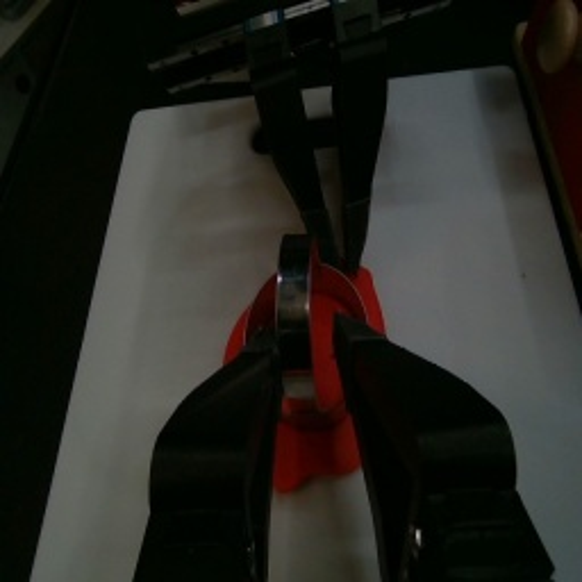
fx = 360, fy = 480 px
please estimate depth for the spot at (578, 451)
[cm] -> 16.0 centimetres
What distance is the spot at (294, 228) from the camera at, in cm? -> 22.0 centimetres
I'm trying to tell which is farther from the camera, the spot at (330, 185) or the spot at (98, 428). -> The spot at (330, 185)
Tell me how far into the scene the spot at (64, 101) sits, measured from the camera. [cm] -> 29.5 centimetres
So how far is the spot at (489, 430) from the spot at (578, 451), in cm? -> 13.1 centimetres
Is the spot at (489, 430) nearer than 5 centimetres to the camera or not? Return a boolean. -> False
